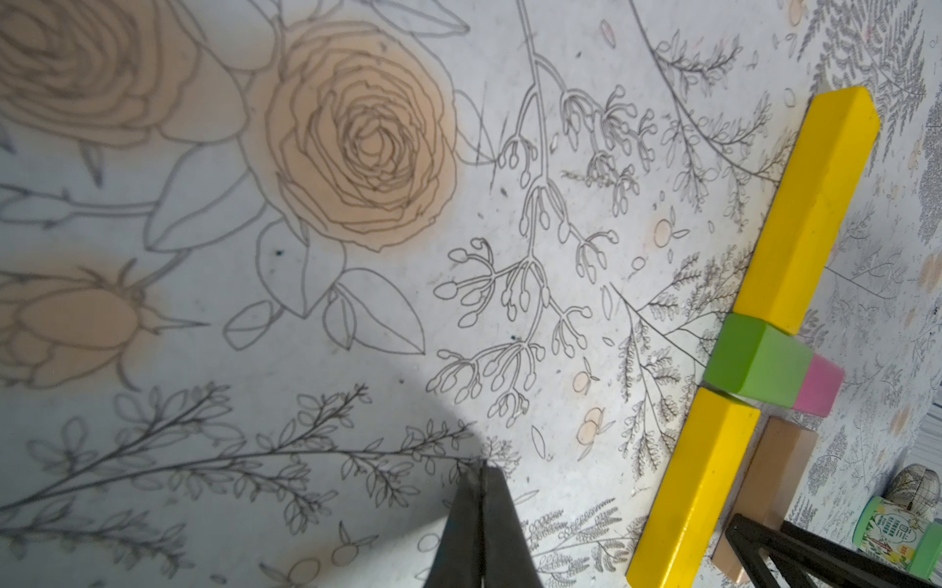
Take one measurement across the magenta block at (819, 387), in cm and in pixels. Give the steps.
Real size: about 2.8 cm
Edge pixels: (809, 414), (830, 362)
Size in the image = sqrt((830 - 809)^2 + (414 - 362)^2) = 56 px
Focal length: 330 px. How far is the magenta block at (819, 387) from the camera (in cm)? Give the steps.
Depth = focal length * real size / size in the image = 330 * 2.8 / 56 = 16.5 cm
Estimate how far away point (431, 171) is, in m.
0.07
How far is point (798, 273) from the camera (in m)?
0.13
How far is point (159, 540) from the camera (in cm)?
6.3
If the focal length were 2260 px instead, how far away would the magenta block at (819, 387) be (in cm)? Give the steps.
Depth = focal length * real size / size in the image = 2260 * 2.8 / 56 = 113.0 cm
